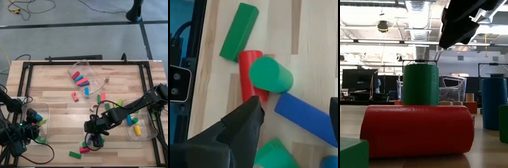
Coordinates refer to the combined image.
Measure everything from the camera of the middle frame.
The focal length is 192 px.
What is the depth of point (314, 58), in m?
0.220
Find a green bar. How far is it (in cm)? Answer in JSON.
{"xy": [239, 31], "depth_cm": 23.8}
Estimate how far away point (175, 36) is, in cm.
24.7
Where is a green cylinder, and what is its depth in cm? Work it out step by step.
Location: (270, 75)
Edges: (261, 89), (280, 64)
Apparent size = √((280 − 261)² + (89 − 64)²) = 31 px
Physical size ≈ 2.7 cm
Depth = focal length × physical size / apparent size = 192 × 2.7 / 31 = 16.7 cm
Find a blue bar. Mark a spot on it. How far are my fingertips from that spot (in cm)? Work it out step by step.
Where the fingertips would meet: at (297, 104), depth ≈ 10.9 cm
Blue bar: at (307, 119), depth ≈ 19.6 cm
Forward = object depth − fingertip depth = 19.6 − 10.9 = 8.7 cm
Right of the fingertips ≈ 1.9 cm
Down from the fingertips ≈ 3.0 cm
Straight-line distance = √(forward² + right² + down²) = √(8.7² + 1.9² + 3.0²) = 9.4 cm
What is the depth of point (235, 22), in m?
0.242
